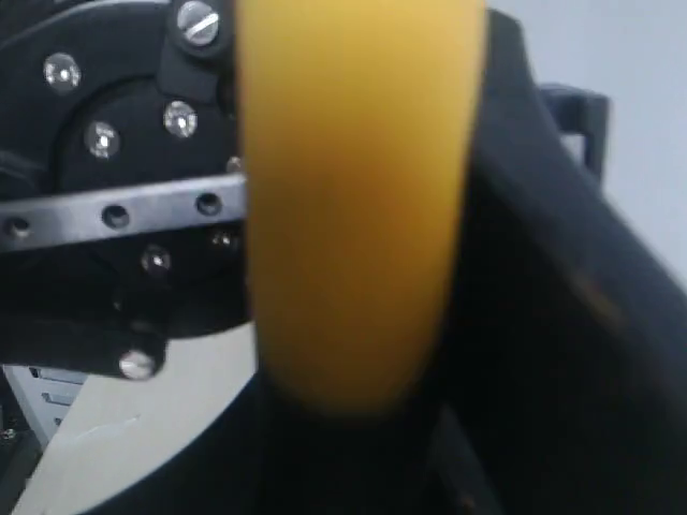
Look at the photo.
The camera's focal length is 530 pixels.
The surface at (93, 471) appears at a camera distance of 46 cm.
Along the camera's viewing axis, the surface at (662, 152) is 62 cm out.
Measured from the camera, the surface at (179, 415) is 52 cm away.
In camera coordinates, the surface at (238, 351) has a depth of 62 cm.
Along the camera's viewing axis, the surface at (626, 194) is 67 cm out.
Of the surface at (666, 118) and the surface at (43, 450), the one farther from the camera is the surface at (666, 118).
